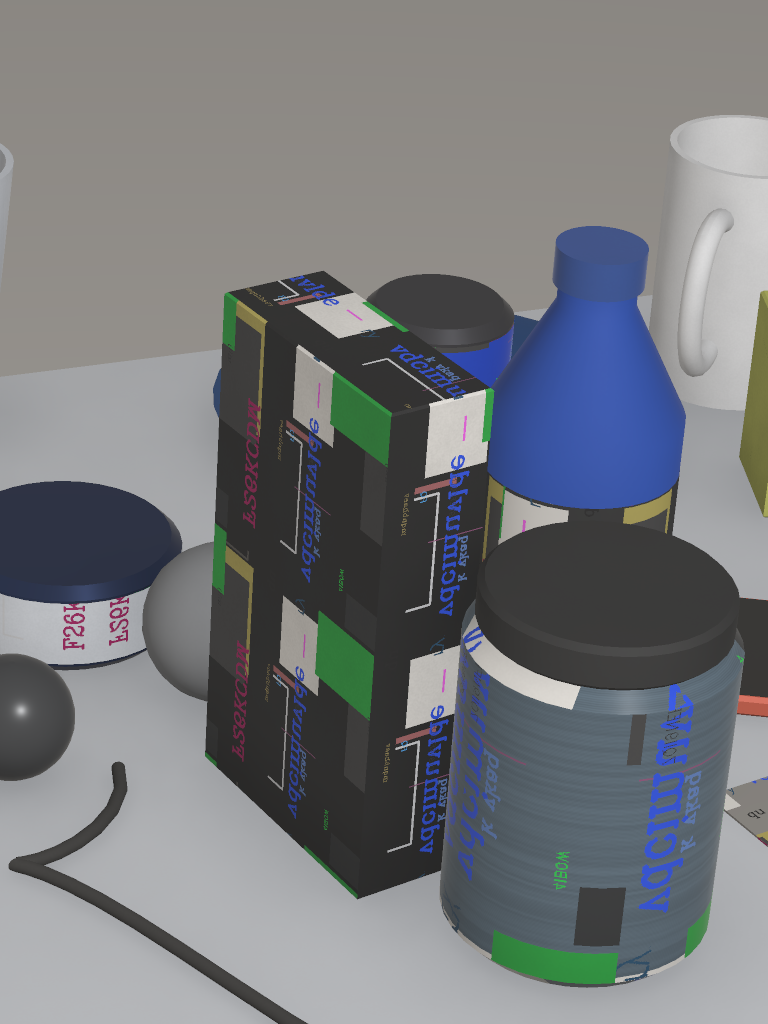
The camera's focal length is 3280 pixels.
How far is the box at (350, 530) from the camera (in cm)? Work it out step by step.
Actual size ~ 19.0 cm
Opposite edges: (336, 879), (361, 297)
Size in the image = sqrt((361 - 336)**2 + (879 - 297)**2) = 583 px
Depth = focal length * actual size / size in the image = 3280 * 19.0 / 583 = 106.9 cm
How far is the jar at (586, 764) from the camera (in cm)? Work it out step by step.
Actual size ~ 14.5 cm
Opposite edges: (557, 984), (618, 523)
Size in the image = sqrt((618 - 557)**2 + (984 - 523)**2) = 465 px
Depth = focal length * actual size / size in the image = 3280 * 14.5 / 465 = 102.3 cm
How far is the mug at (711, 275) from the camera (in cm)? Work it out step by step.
Actual size ~ 12.4 cm
Opposite edges: (697, 404), (729, 115)
Size in the image = sqrt((729 - 697)**2 + (404 - 115)**2) = 291 px
Depth = focal length * actual size / size in the image = 3280 * 12.4 / 291 = 139.8 cm
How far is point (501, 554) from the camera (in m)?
1.009
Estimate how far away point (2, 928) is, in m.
1.035
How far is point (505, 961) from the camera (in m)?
1.023
